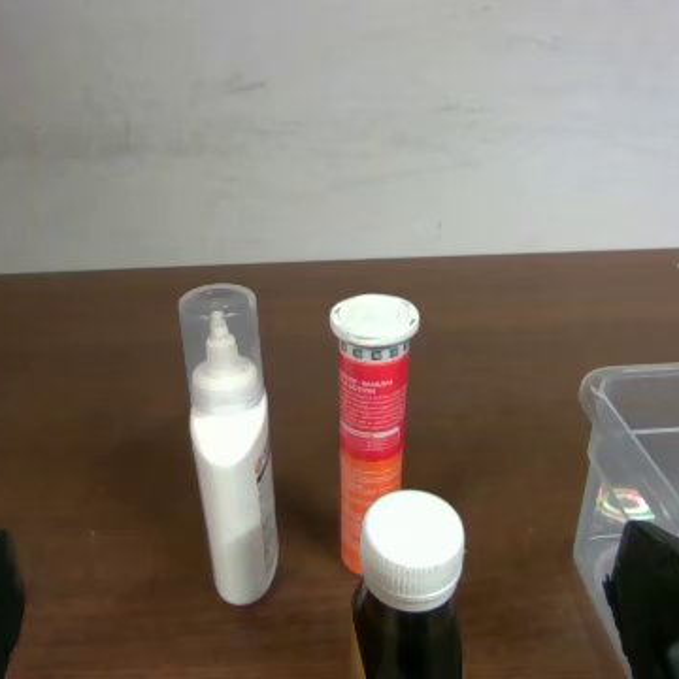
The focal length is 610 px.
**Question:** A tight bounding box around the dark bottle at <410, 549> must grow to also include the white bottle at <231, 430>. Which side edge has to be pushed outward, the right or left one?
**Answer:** left

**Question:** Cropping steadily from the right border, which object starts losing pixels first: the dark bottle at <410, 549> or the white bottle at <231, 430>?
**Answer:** the dark bottle

